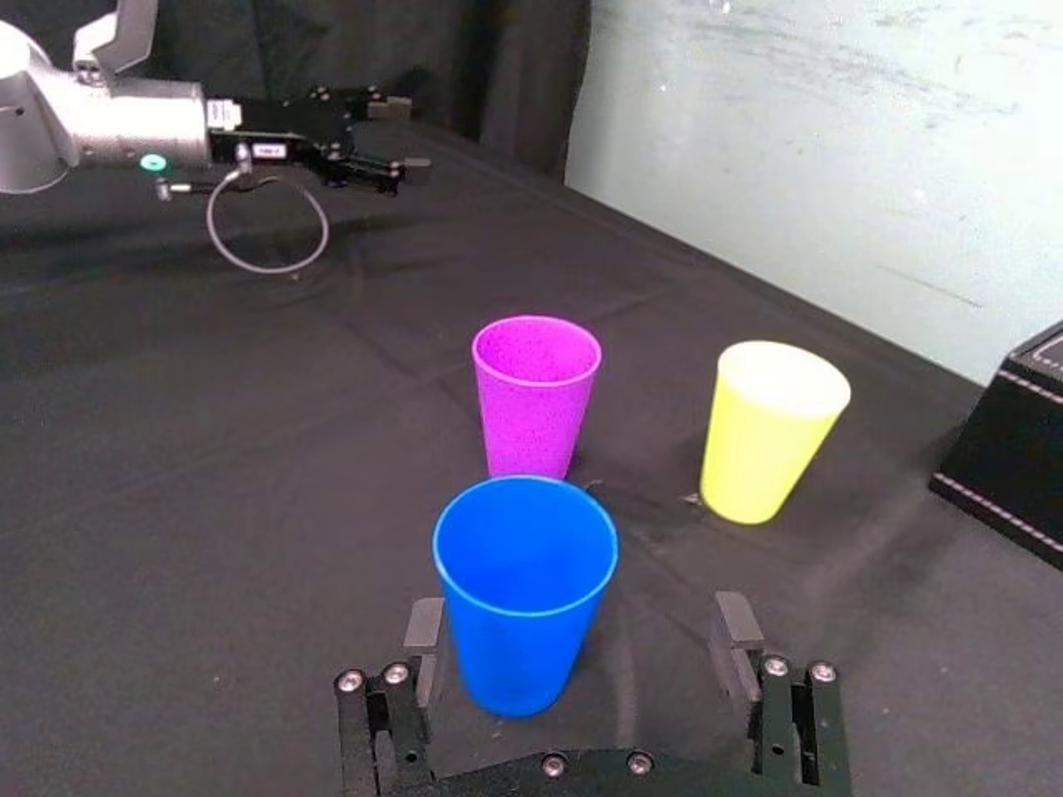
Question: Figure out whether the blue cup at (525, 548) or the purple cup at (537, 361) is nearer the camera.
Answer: The blue cup.

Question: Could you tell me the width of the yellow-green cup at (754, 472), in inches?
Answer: 2.1 inches.

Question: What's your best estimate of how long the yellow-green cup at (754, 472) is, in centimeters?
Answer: 9.5 centimeters.

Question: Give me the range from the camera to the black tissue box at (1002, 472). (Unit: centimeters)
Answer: 34.7 centimeters.

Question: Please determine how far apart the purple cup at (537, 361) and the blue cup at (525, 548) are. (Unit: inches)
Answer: 4.9 inches.

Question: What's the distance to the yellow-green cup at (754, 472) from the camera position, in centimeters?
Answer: 32.3 centimeters.

